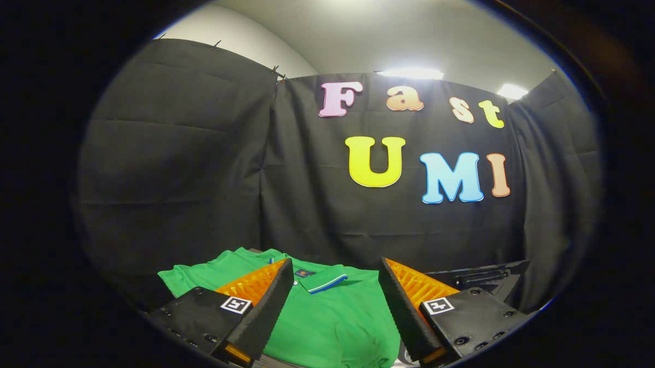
From the look of it, the point at <461, 187> is 76.2 cm from the camera.
From the viewpoint of this photo, the point at <426, 213> is 79.9 cm away.
The point at <385, 113> sits 96.0 cm from the camera.
The camera sees the point at <298, 182> at a depth of 93.5 cm.
The point at <463, 161> and the point at <298, 182> sit about 92.0 cm from each other.
The real-world distance between the point at <385, 113> and the point at <351, 175> is approximately 49.0 cm.
The range from the camera to the point at <196, 182> is 60.1 cm.
The direct distance between the point at <426, 213> and the point at <461, 187> works out to 26.2 cm.
